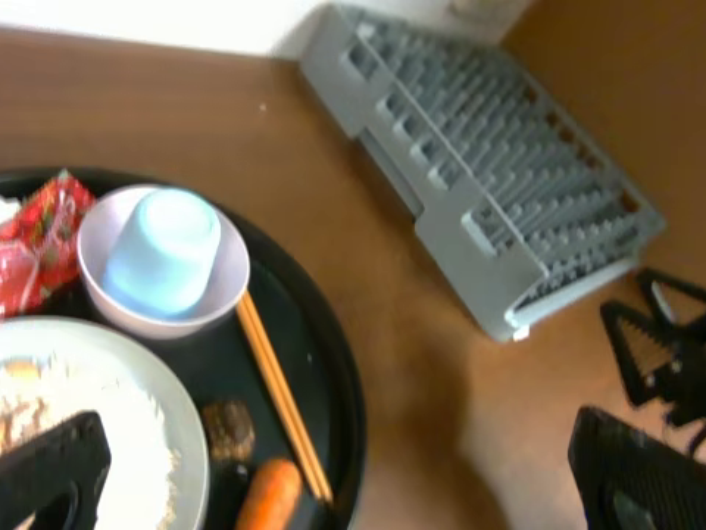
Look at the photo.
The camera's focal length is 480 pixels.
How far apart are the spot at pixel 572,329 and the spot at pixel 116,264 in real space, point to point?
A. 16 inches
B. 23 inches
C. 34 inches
B
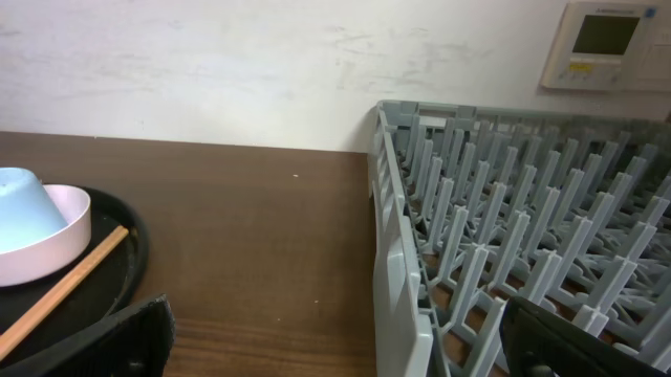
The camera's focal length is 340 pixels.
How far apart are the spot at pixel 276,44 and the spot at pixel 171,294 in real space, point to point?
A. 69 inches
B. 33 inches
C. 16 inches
C
